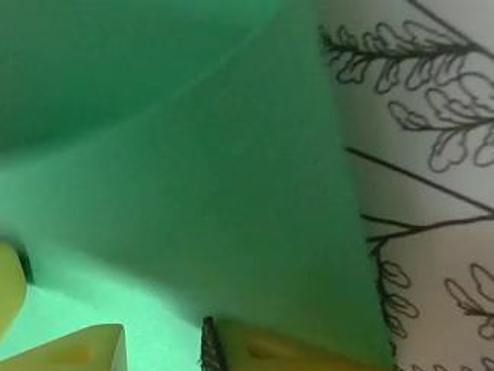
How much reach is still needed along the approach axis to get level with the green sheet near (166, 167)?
0.3 inches
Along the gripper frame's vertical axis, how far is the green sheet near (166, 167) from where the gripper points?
1.1 inches up
